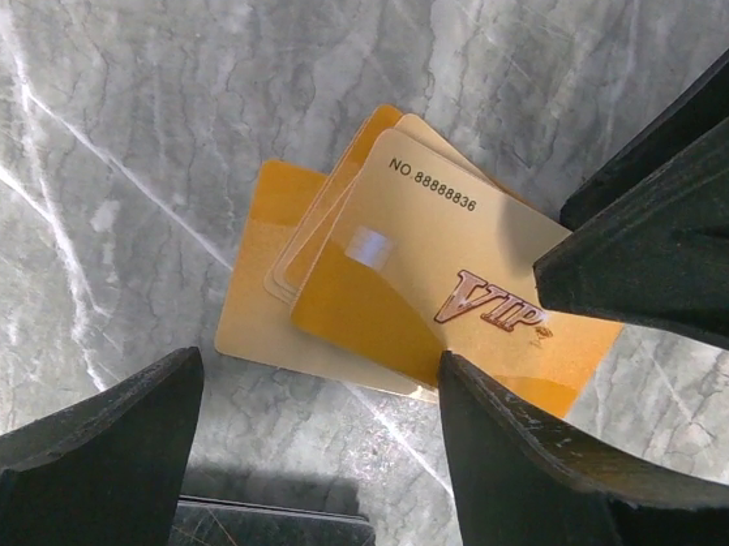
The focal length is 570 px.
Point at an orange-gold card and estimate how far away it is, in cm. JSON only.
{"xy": [417, 289], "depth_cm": 14.7}
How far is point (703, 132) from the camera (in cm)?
12.4
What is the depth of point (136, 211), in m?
0.143
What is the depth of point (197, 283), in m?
0.149
